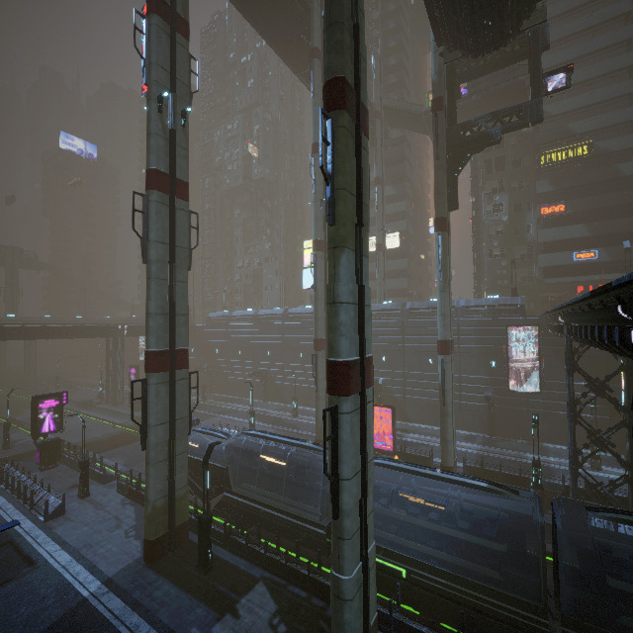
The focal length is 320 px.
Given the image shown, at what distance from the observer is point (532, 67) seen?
21.4 m

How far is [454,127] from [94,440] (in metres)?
46.4

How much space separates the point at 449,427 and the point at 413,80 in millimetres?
59541

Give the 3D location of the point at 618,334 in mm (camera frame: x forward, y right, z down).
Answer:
(8617, 8227, 498)

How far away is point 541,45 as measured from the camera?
2128 centimetres

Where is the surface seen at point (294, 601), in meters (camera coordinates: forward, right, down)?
(13.00, -0.91, 11.72)

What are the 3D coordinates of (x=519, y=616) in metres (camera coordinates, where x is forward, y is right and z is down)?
(10.65, 6.84, 10.10)

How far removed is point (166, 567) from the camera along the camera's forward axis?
49.1 feet

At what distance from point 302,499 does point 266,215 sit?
2270 inches

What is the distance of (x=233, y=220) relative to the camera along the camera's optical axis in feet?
240

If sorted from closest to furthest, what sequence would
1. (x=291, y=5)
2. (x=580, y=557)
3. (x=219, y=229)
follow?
(x=580, y=557) < (x=291, y=5) < (x=219, y=229)

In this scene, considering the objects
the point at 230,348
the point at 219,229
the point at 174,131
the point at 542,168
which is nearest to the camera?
the point at 174,131

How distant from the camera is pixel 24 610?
502 inches

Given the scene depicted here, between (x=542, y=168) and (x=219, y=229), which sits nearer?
(x=542, y=168)

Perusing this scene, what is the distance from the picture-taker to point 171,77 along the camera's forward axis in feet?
54.3

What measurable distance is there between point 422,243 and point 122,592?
57.6m

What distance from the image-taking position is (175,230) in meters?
16.6

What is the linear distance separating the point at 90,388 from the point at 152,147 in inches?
2423

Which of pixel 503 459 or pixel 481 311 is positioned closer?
pixel 503 459

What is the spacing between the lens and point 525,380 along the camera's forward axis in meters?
30.8

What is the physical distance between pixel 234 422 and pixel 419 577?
28.8 meters

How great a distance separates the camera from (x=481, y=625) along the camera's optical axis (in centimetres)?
1130

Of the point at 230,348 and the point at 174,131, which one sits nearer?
the point at 174,131
